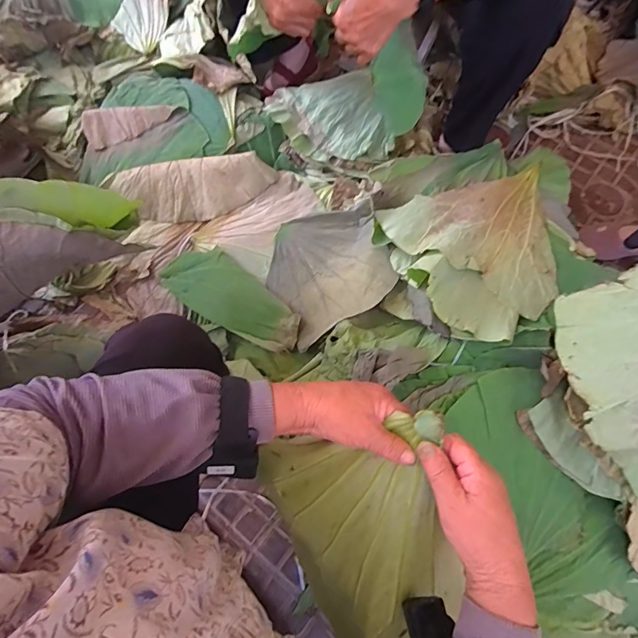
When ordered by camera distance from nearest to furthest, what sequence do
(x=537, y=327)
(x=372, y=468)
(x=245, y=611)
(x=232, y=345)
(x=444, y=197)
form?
(x=245, y=611)
(x=372, y=468)
(x=537, y=327)
(x=444, y=197)
(x=232, y=345)

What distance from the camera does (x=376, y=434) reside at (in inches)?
13.14

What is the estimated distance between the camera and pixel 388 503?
0.352m

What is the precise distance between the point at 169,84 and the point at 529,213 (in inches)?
32.40

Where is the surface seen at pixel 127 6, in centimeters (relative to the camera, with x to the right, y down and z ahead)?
(-49.9, -81.6, 104.9)

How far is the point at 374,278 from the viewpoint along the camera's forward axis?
2.315 ft

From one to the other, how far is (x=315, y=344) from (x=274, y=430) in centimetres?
39.0

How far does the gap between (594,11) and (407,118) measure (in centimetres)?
81.7

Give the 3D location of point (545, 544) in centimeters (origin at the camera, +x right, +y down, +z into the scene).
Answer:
(34.1, 34.1, 60.7)

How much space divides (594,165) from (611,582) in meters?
0.884

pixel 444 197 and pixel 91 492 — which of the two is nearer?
pixel 91 492

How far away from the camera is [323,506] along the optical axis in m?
0.391

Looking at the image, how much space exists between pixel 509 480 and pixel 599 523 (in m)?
0.152

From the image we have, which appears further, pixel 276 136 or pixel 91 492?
pixel 276 136

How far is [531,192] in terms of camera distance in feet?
2.385

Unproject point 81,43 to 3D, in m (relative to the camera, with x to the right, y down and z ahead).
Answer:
(-0.603, -0.699, 1.018)

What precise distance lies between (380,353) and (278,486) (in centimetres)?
26.7

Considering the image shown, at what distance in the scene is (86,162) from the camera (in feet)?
3.060

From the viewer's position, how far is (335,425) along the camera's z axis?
0.334 meters

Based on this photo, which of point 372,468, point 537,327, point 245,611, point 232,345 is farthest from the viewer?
point 232,345

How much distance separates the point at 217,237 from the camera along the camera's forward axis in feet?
2.648

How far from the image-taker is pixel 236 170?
849 mm

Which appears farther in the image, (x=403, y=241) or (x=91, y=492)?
(x=403, y=241)
